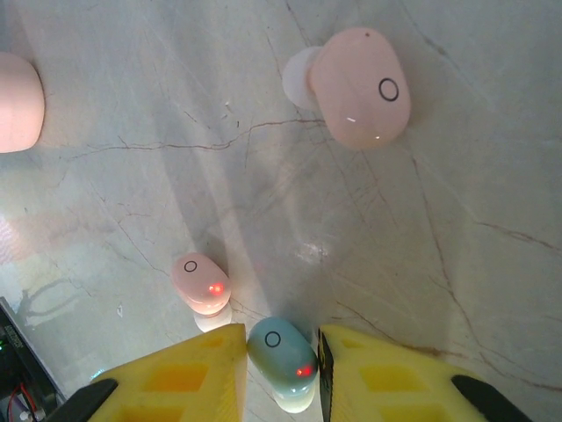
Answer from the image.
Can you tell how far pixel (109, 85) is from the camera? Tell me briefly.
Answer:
It's 0.136 metres away.
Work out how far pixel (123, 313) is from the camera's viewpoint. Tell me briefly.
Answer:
Close to 0.180 metres.
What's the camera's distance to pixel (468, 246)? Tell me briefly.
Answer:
Estimated at 0.065 metres.
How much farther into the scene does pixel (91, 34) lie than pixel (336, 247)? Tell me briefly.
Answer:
Roughly 0.052 metres.
